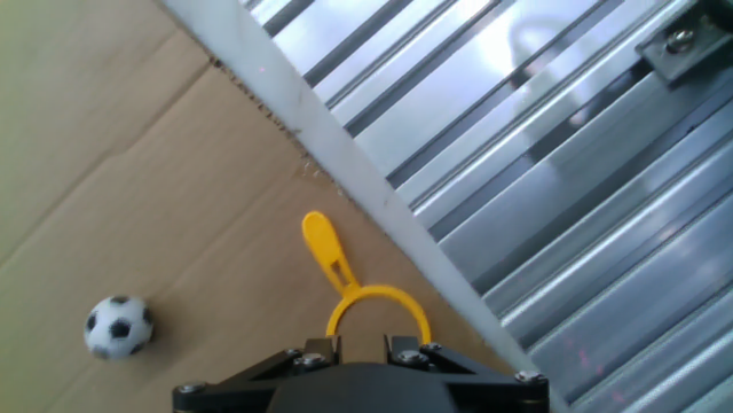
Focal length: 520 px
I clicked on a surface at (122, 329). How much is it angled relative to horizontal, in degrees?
29°.
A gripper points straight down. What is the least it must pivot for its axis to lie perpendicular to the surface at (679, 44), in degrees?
21°.
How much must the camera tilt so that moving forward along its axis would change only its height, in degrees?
6°.
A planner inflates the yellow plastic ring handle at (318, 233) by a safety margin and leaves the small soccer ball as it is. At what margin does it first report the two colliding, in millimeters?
94mm.
